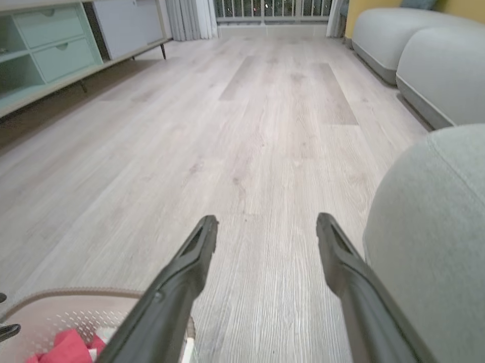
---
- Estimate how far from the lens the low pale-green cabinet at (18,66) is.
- 125.2 cm
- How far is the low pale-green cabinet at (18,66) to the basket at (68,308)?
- 138.4 cm
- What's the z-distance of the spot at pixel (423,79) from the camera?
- 105.7 cm
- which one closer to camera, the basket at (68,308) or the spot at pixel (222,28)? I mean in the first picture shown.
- The basket at (68,308)
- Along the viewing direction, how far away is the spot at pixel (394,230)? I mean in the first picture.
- 33.4 cm
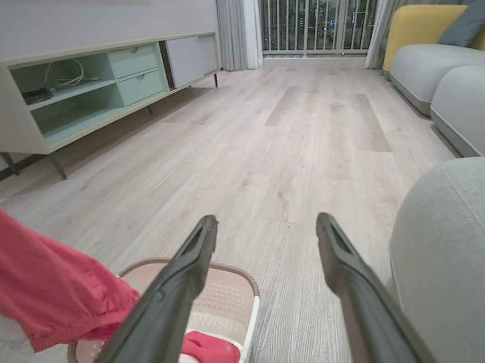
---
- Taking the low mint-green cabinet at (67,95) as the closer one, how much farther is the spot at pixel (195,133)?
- 44.9 cm
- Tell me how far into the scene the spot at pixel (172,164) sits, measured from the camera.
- 131.6 cm
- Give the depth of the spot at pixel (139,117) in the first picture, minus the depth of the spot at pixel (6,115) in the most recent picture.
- 31.4 cm
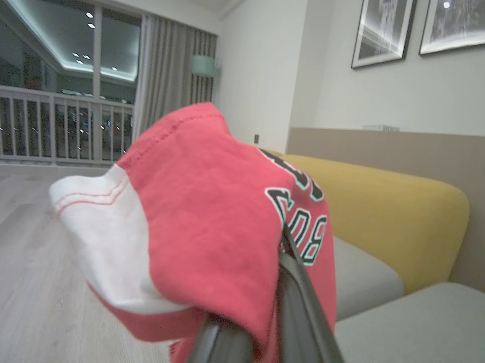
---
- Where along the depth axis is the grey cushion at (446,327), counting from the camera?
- 53.1 cm
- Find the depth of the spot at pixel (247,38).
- 314.6 cm
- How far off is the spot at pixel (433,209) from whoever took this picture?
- 75.5 cm
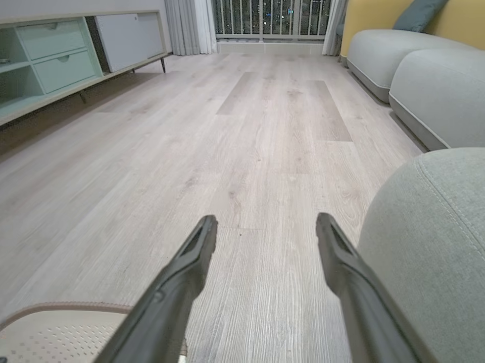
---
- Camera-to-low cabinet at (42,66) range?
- 127.8 cm
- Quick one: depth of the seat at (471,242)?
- 21.7 cm
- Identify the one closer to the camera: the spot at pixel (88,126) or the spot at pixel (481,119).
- The spot at pixel (481,119)
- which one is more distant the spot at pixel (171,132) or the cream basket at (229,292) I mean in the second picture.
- The spot at pixel (171,132)
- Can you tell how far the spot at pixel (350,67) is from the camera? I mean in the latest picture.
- 239.9 cm
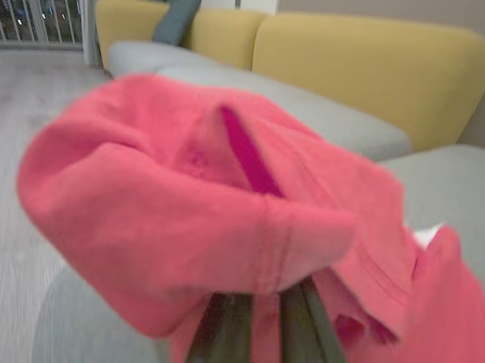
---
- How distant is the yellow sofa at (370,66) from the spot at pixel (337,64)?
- 16.6 cm
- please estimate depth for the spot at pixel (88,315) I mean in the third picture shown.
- 101.0 cm
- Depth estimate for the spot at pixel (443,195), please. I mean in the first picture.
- 25.8 cm
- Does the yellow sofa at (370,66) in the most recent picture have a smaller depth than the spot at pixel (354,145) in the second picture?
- Yes
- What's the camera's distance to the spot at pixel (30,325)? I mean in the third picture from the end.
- 93.3 cm
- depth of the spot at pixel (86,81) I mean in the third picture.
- 385.9 cm
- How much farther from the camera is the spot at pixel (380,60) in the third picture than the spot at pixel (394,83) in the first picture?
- 28.0 cm
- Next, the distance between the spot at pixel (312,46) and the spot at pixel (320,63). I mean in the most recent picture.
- 9.9 cm
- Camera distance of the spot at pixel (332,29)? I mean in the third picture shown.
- 223.9 cm
